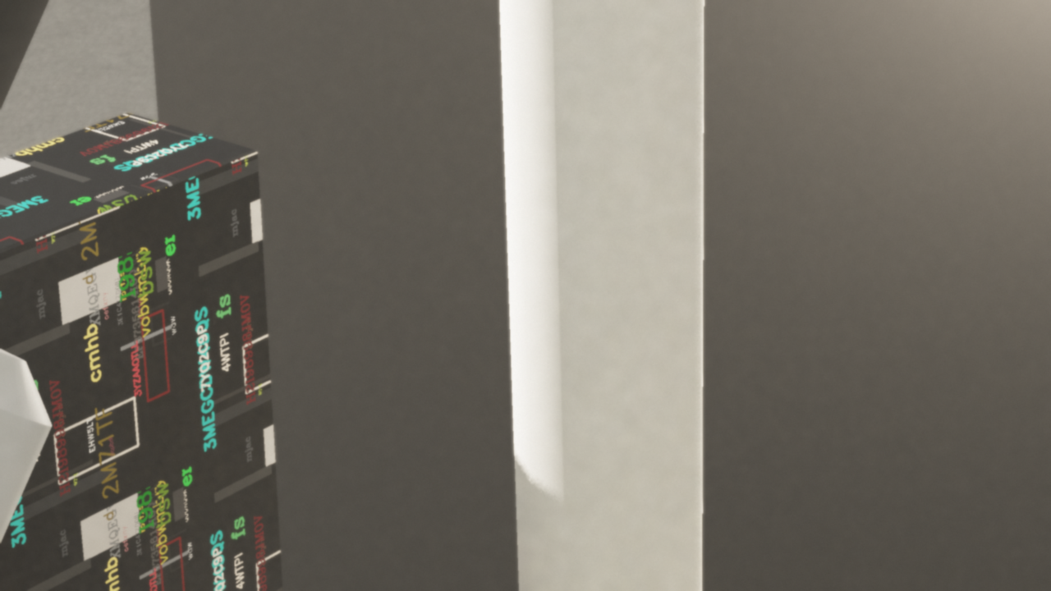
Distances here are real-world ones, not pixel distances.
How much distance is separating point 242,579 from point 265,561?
1.1cm

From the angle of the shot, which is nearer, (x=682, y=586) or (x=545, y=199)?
(x=545, y=199)

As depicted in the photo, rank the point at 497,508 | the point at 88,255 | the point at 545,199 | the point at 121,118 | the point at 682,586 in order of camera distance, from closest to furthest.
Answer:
1. the point at 545,199
2. the point at 682,586
3. the point at 88,255
4. the point at 121,118
5. the point at 497,508

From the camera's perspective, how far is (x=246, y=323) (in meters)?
0.794

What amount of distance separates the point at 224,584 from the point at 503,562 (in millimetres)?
459

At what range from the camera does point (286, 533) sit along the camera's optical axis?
1.279 m

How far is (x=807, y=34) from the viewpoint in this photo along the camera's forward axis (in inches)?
44.68

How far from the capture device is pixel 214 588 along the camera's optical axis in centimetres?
81.2

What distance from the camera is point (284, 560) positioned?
1286mm

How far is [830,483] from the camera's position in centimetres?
121.9

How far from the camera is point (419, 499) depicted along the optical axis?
125.9 cm

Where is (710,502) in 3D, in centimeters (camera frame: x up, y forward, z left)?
(-9.8, 123.4, -8.7)

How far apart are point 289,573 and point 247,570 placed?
1.539ft

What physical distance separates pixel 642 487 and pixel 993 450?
0.582m

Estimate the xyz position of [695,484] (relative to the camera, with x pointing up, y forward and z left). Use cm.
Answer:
(-4.8, 66.2, -4.3)

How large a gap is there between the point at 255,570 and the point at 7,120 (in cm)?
348.2

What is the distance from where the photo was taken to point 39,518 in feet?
2.445

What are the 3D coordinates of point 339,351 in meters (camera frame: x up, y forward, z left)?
(-0.027, 1.234, 0.088)

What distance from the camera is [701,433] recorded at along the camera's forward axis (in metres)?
0.660

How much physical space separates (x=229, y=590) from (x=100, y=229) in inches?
5.54

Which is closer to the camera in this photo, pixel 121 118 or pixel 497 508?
pixel 121 118

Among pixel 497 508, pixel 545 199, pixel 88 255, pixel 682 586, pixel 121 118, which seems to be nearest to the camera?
pixel 545 199
